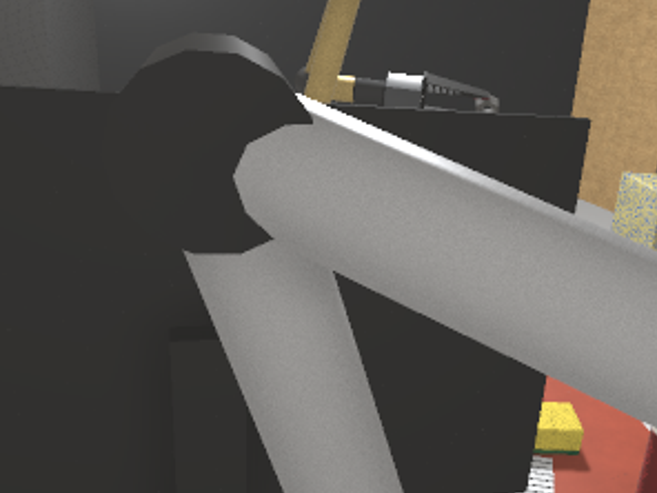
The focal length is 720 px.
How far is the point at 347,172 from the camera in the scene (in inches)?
12.38

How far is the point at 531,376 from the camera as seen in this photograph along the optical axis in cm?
66.0

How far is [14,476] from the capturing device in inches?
23.62

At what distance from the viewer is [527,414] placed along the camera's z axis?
674 mm

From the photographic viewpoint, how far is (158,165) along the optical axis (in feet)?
1.077

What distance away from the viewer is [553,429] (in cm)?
87.7

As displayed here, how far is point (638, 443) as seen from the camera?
915 mm

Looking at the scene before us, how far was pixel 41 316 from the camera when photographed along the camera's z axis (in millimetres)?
561
